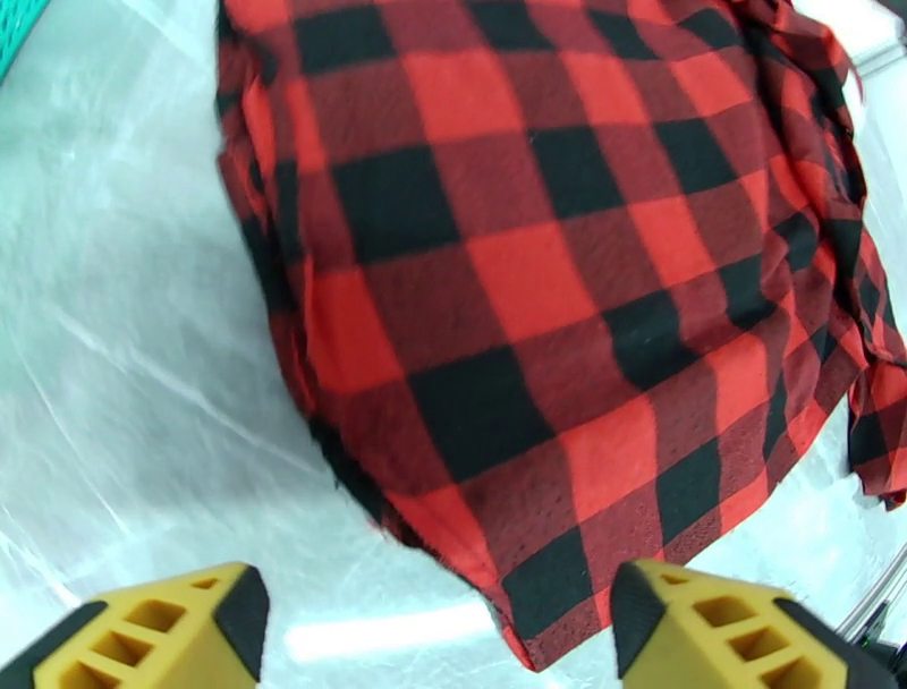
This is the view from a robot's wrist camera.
up-down alignment to the plaid cloth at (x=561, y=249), tool frame: up by 1.6 in
required lateral move for the plaid cloth: right
end effector approach offset of the plaid cloth: 4.5 in
